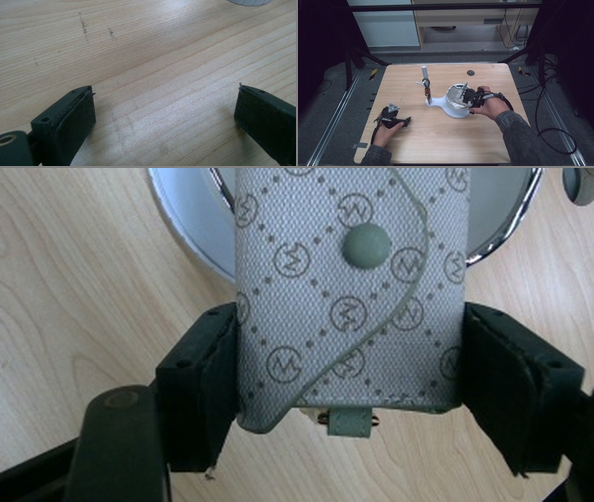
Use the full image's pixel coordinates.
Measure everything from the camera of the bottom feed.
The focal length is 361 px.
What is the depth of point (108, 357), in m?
0.18
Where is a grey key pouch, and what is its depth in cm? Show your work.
Pixel: (351, 261)
Opposite edges: (237, 264), (463, 272)
Apparent size = √((463 − 237)² + (272 − 264)²) = 226 px
Actual size ≈ 5.4 cm
Distance = focal length × actual size ÷ apparent size = 361 × 5.4 ÷ 226 = 8.6 cm
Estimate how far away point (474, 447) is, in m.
0.28
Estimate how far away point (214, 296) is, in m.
0.19
